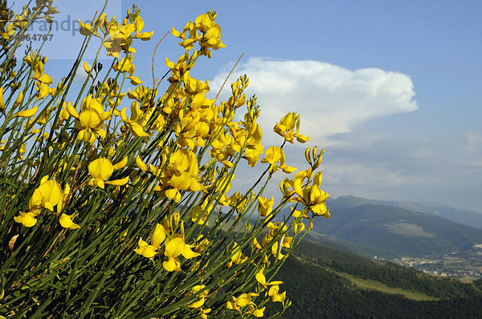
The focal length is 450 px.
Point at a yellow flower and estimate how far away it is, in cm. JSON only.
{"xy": [105, 172], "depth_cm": 29.9}
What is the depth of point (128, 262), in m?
0.30
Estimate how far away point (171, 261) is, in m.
0.30
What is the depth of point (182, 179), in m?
0.30
